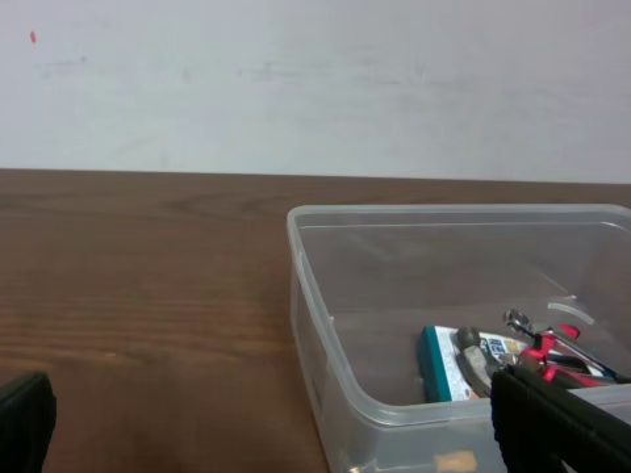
Prompt: Find the distance between the spot at pixel column 90, row 37 and the camera. No need to be exact.
Response: Roughly 48 centimeters.

Prompt: what's the real distance the spot at pixel column 493, row 344 to the spot at pixel column 90, row 37
No need to be exact.
Response: Around 53 centimeters, point to point.

Prompt: Which is farther from the spot the photo was taken from, the spot at pixel column 220, row 124 or the spot at pixel column 564, row 216?
Response: It would be the spot at pixel column 220, row 124.

Prompt: At what distance from the camera does the spot at pixel column 166, row 189 appear? No need to be exact.
Response: I'd say 54 centimeters.

Prompt: How far does the spot at pixel column 493, row 344 lie from the point of view of this shot? No need to be exact.
Response: 33 centimeters, roughly.

